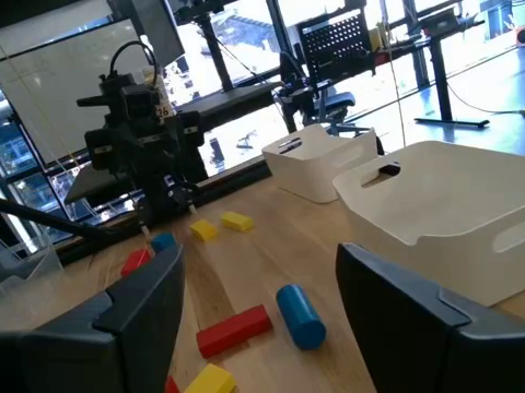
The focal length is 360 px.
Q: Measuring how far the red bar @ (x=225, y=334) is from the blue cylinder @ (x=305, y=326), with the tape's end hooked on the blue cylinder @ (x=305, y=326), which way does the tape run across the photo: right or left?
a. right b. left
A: b
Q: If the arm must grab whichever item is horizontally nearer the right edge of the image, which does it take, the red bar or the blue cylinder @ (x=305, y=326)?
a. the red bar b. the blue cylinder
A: b
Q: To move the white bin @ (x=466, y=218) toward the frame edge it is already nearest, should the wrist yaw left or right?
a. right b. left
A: b
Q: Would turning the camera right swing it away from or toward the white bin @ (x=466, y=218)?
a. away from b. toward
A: b
